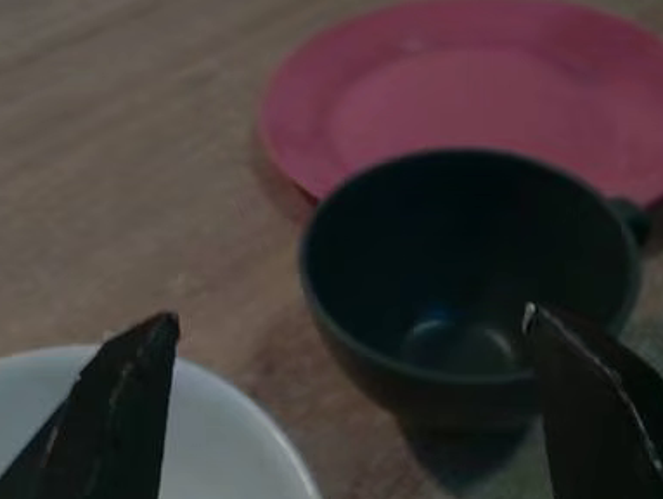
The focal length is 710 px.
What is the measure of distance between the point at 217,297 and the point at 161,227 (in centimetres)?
5.6

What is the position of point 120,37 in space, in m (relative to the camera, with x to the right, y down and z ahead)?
(-0.145, -0.145, 0.476)

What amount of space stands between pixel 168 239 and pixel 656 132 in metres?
0.227

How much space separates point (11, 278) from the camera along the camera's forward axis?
30.5 cm

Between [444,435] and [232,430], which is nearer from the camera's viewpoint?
[232,430]

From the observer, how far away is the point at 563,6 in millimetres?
412

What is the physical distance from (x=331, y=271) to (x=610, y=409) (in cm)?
14.0

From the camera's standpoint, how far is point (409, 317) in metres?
0.245

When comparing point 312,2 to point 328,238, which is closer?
point 328,238

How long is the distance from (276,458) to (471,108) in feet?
0.823

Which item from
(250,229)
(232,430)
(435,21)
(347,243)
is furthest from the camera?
(435,21)

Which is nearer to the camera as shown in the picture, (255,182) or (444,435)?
(444,435)

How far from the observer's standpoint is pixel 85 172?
362 mm

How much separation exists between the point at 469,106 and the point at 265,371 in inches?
7.64

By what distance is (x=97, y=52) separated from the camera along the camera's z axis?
1.514 ft

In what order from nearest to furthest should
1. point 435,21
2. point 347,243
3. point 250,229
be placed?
point 347,243 → point 250,229 → point 435,21

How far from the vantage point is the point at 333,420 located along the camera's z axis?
239 millimetres

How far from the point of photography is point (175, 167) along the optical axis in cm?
35.7

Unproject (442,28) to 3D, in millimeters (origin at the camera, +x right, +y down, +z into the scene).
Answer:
(65, -132, 427)

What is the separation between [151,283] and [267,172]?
8.6cm

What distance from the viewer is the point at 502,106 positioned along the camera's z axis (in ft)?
1.223

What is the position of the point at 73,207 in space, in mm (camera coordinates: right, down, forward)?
(-126, -21, 340)

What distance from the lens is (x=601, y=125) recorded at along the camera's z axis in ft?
1.150
